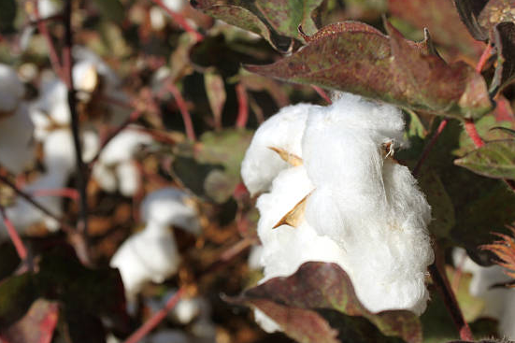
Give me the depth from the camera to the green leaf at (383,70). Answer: 32.3cm
